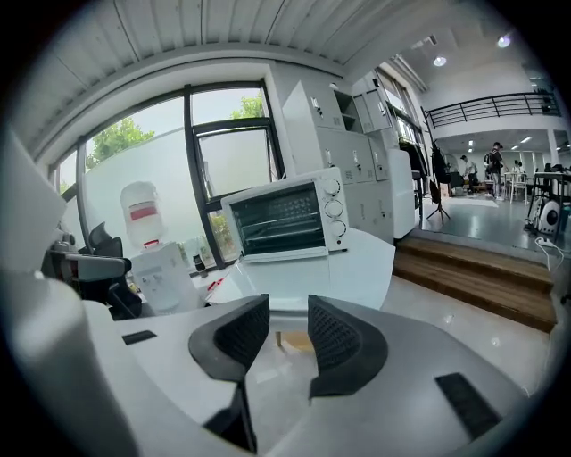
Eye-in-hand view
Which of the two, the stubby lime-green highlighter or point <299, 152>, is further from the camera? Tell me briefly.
This image doesn't seem to have a stubby lime-green highlighter in it.
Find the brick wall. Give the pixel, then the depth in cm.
I don't see a brick wall.
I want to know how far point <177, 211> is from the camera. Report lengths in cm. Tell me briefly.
118.5 cm, roughly.
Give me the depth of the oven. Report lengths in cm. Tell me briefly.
46.3 cm.
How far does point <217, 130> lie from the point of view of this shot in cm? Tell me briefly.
I'd say 117.0 cm.
